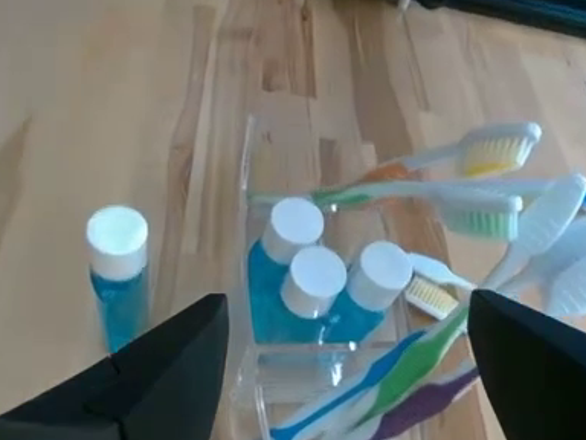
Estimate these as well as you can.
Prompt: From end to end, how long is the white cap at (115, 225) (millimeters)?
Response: 29 mm

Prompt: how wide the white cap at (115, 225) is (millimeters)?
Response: 20 mm

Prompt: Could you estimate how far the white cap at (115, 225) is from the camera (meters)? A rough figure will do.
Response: 0.19 m

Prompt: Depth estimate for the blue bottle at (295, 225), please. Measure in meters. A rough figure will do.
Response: 0.20 m

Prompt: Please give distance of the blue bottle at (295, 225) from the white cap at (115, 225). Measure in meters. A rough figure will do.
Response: 0.07 m

